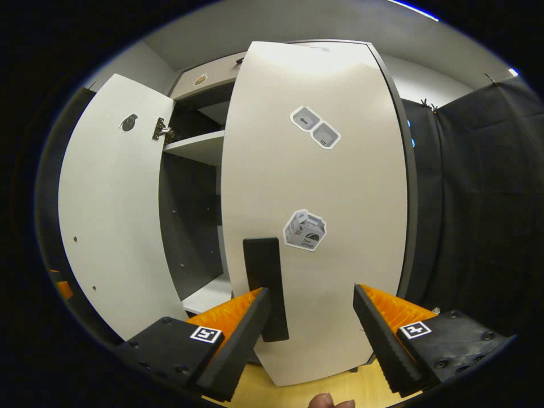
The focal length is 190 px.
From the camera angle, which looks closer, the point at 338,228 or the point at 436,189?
the point at 338,228

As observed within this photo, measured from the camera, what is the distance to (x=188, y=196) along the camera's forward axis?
48.3cm

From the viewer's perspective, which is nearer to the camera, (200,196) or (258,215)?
(258,215)

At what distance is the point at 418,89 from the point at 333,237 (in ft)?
5.073

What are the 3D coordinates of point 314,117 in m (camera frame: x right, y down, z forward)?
(0.057, -0.146, 0.234)

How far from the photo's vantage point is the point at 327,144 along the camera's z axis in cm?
23.2

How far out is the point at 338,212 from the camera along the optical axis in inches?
9.09

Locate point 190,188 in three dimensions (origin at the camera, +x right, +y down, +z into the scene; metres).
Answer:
(-0.240, -0.050, 0.494)

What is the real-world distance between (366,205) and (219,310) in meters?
0.225

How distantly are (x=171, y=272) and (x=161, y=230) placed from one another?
12.2 cm

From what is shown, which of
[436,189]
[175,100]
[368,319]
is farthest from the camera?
[436,189]

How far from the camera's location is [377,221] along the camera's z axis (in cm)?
22.3

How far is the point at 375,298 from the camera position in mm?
97

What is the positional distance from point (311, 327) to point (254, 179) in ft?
0.941

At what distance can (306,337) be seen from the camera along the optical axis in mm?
239

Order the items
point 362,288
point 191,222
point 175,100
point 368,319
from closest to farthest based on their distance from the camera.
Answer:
point 368,319
point 362,288
point 175,100
point 191,222

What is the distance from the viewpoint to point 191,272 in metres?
0.455

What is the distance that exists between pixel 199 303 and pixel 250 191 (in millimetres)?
392

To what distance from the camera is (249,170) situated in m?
0.243

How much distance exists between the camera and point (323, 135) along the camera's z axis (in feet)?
0.764

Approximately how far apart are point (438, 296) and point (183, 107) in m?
1.556

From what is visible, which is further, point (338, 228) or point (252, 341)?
point (338, 228)

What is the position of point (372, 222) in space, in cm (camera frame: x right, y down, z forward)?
(14.0, 2.9, 22.4)
